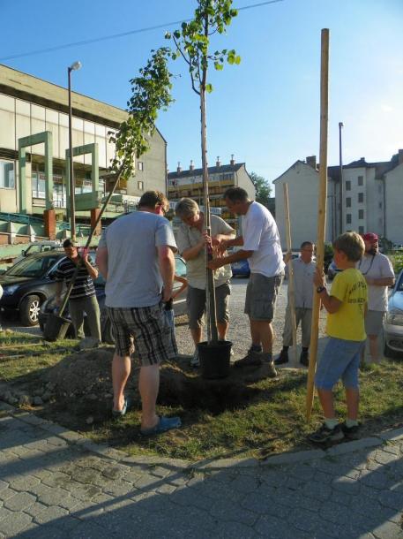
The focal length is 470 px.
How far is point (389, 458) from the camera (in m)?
3.191
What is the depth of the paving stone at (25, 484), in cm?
298.2
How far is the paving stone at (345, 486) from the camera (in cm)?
284.5
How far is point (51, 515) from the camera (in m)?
2.621
